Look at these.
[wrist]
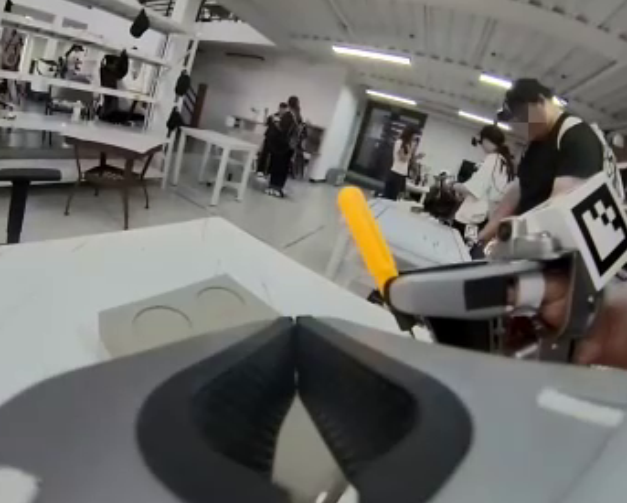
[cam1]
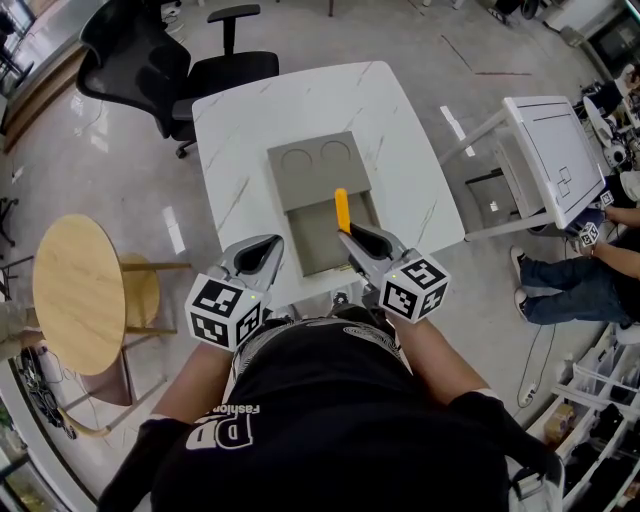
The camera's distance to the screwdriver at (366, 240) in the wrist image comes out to 20.3 cm.
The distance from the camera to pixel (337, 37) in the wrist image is 376.5 cm.
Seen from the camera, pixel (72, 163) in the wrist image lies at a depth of 210.2 cm.
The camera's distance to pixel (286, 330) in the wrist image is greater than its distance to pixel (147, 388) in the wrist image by 5.3 cm.
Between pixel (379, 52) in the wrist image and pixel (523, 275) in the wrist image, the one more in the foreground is pixel (523, 275) in the wrist image.
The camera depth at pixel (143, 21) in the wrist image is 161.3 cm.
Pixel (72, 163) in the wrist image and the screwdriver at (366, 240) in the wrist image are 323.4 cm apart.
